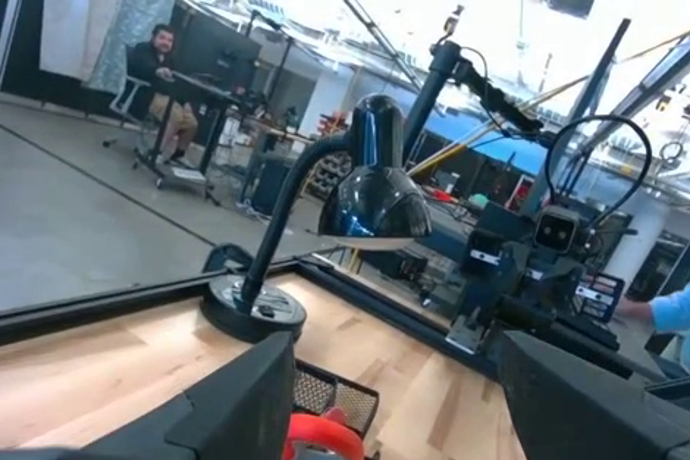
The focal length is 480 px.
(1) How far should I advance the hand so its fingertips are level with the lamp at 375,212? Answer in mm.
Solution: 381 mm
